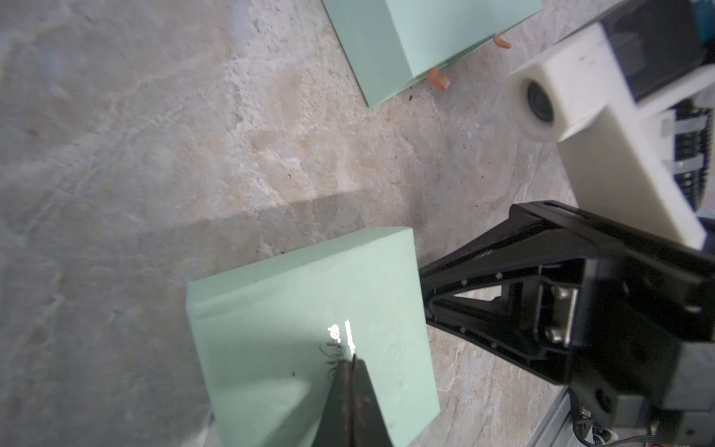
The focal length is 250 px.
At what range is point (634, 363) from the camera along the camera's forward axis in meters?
0.093

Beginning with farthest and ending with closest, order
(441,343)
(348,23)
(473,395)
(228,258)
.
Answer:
1. (473,395)
2. (441,343)
3. (348,23)
4. (228,258)

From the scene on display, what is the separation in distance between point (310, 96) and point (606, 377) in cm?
16.9

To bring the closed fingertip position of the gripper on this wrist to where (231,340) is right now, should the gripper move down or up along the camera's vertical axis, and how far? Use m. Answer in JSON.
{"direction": "up", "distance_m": 0.019}

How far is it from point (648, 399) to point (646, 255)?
4.8 centimetres

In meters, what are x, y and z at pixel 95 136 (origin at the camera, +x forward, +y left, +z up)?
(0.083, 0.086, 0.028)

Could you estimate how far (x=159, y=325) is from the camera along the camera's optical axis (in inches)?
3.57

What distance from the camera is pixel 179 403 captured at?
0.307 ft

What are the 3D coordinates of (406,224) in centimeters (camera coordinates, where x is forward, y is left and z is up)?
(15.6, -3.3, 0.1)

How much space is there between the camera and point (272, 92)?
0.114 m

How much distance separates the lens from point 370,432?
0.062m

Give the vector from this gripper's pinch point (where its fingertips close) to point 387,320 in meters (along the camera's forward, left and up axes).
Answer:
(0.006, -0.014, 0.014)

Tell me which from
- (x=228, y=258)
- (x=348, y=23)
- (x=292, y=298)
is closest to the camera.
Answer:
(x=292, y=298)

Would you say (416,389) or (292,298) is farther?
(416,389)

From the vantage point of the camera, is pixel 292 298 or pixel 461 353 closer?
pixel 292 298

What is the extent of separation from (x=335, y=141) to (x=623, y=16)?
0.109 metres

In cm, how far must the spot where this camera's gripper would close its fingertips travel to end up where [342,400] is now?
2.4

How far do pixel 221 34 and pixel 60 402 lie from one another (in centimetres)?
13.3

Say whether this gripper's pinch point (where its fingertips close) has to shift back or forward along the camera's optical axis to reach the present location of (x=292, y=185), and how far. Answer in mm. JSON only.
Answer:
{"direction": "forward", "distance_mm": 23}

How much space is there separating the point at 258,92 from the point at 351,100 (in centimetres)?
4.9

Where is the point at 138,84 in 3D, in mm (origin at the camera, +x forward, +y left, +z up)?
(89, 77, 47)

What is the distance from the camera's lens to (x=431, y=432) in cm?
17.3

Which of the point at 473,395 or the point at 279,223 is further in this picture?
the point at 473,395

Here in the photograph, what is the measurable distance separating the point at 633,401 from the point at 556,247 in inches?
2.19

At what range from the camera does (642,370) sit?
0.091 metres

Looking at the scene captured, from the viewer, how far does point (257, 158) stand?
0.361ft

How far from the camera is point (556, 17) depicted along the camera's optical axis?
0.312m
